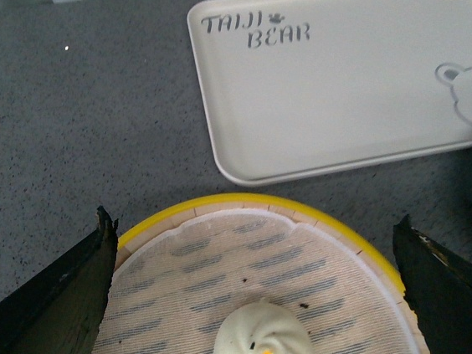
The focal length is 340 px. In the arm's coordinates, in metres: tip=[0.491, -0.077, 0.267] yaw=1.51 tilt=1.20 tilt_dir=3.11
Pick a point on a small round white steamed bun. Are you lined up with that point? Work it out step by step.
Small round white steamed bun: pixel (261, 330)
Going straight down, the gripper lands at: (247, 325)
Error right in the picture ≈ 0.008 m
Error up in the picture ≈ -0.004 m
Picture right, in the arm's axes = (cos(yaw), sin(yaw)) = (cos(1.51), sin(1.51)) = (0.061, 0.998)
Picture up, in the arm's axes = (-sin(yaw), cos(yaw)) = (-0.998, 0.061)
Move = error right × picture right + error up × picture up = 0.008 × (0.061, 0.998) + (-0.004) × (-0.998, 0.061) = (0.004, 0.008) m
Target = tip + move = (0.491, -0.077) + (0.004, 0.008) = (0.495, -0.069) m
Distance to move = √(0.004² + 0.008²) = 0.009 m
Lined up (within 0.02 m)? 0.009 < 0.02, so yes
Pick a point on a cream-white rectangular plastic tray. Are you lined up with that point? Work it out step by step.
Cream-white rectangular plastic tray: pixel (343, 75)
Going straight down, the gripper lands at: (247, 325)
Error right in the picture ≈ 0.116 m
Error up in the picture ≈ 0.262 m
Picture right, in the arm's axes = (cos(yaw), sin(yaw)) = (cos(1.51), sin(1.51)) = (0.061, 0.998)
Picture up, in the arm's axes = (-sin(yaw), cos(yaw)) = (-0.998, 0.061)
Move = error right × picture right + error up × picture up = 0.116 × (0.061, 0.998) + 0.262 × (-0.998, 0.061) = (-0.254, 0.132) m
Target = tip + move = (0.491, -0.077) + (-0.254, 0.132) = (0.237, 0.055) m
Distance to move = √((-0.254)² + 0.132²) = 0.286 m
Lined up (within 0.02 m)? 0.286 ≥ 0.02, so no
